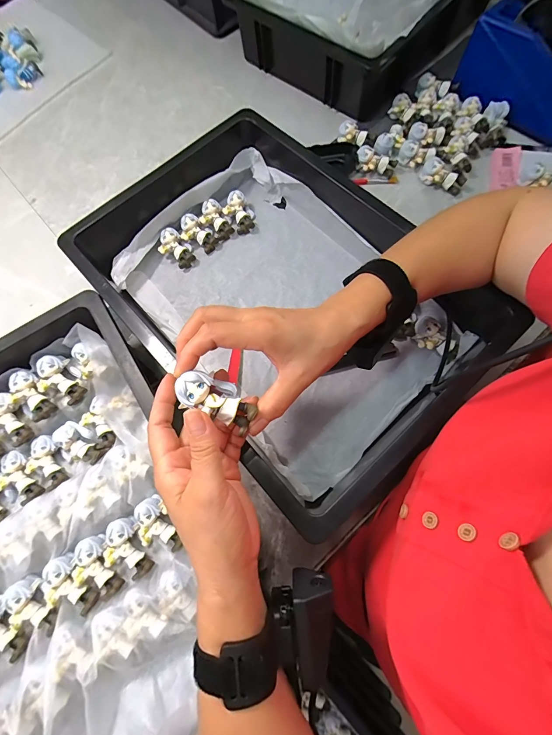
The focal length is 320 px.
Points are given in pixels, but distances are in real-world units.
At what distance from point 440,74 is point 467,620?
0.62 meters

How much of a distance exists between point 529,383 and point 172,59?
29.52 inches

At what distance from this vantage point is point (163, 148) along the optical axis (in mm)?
536

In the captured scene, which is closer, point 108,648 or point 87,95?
point 108,648

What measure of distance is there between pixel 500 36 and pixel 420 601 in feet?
1.91

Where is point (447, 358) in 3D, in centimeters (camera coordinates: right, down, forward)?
(20.7, -1.1, 39.0)

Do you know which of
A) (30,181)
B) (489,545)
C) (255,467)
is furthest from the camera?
(30,181)

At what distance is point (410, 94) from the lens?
0.47 m

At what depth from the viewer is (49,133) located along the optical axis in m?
0.55

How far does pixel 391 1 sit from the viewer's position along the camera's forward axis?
0.42 m

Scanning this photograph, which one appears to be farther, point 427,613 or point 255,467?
point 255,467

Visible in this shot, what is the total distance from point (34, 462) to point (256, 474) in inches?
10.33

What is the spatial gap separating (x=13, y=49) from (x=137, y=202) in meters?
0.43

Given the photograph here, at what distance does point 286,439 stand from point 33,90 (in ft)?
2.47

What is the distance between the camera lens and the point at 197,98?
0.55 metres

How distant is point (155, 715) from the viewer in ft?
0.98

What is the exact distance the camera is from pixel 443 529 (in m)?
0.23

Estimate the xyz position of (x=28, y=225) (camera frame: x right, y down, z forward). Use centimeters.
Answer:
(-38.2, -22.0, 50.0)

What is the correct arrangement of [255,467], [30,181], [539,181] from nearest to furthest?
[255,467], [539,181], [30,181]

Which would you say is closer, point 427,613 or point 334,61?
point 427,613

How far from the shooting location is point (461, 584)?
0.650 ft

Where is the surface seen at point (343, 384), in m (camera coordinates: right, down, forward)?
(0.083, 0.021, 0.397)

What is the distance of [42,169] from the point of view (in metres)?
0.53
